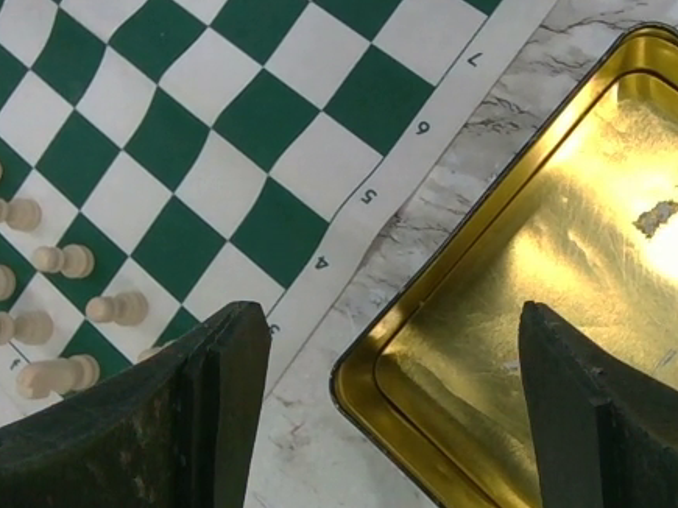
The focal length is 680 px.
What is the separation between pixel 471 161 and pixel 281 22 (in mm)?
111

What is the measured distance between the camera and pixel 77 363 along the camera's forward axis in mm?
328

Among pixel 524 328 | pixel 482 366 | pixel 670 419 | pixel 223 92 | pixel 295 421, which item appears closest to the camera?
pixel 670 419

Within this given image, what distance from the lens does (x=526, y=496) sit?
0.259 m

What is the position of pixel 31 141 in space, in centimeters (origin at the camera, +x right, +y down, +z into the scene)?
(-15.3, -5.7, 35.7)

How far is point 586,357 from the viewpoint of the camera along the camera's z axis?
10.4 cm

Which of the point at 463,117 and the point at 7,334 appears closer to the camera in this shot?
the point at 463,117

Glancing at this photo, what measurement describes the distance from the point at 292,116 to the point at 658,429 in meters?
0.252

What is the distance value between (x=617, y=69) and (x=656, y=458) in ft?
0.693

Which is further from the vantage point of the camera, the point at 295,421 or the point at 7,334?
the point at 7,334

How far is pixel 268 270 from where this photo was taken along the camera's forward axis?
30.6cm

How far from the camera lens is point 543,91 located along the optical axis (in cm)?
26.9

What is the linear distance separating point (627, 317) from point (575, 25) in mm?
120

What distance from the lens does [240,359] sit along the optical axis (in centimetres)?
13.1

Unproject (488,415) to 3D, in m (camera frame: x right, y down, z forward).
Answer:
(0.060, 0.064, 0.266)

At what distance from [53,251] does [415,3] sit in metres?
0.196

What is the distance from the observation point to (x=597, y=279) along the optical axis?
25.4cm

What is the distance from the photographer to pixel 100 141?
342 mm

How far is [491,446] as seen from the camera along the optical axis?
26.5 centimetres

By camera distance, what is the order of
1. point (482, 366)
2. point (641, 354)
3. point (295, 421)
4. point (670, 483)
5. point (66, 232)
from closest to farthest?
1. point (670, 483)
2. point (641, 354)
3. point (482, 366)
4. point (295, 421)
5. point (66, 232)

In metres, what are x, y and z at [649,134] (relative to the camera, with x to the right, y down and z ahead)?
(0.121, -0.046, 0.250)

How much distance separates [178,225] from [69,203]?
0.206 feet

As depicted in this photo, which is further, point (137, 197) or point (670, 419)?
point (137, 197)
